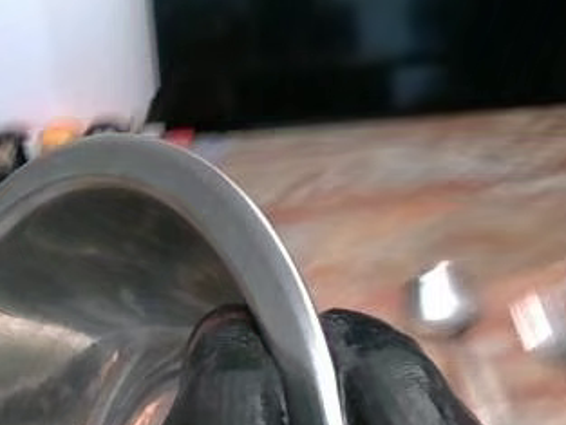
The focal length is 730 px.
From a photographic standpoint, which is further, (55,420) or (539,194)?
(539,194)

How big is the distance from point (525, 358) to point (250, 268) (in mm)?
303

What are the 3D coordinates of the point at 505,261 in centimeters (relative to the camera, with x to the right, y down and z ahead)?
(14.0, 3.2, 47.6)

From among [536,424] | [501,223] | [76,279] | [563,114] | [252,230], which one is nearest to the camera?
[252,230]

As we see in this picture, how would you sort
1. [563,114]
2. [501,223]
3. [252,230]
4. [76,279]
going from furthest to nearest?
[563,114], [501,223], [76,279], [252,230]

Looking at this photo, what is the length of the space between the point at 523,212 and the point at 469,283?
0.145 meters

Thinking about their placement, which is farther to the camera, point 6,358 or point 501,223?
point 501,223

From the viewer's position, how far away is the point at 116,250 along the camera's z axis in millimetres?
135

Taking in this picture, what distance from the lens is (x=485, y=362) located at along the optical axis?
1.164ft

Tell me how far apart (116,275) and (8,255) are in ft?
0.070

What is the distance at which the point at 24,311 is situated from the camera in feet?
0.479

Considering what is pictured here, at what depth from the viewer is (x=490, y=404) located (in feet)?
1.064

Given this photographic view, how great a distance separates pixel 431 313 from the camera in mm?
402

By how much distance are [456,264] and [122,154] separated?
0.386 meters

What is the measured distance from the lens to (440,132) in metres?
0.878

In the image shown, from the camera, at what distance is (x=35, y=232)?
5.24 inches

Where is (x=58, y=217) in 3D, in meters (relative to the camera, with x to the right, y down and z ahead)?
(-0.041, 0.001, 0.129)

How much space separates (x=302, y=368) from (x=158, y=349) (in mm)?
81

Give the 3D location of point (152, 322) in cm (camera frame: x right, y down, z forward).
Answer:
(-2.7, 2.3, 14.8)

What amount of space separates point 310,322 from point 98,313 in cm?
8.2

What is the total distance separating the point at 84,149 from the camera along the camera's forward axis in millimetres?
118

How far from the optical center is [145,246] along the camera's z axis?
0.131 metres
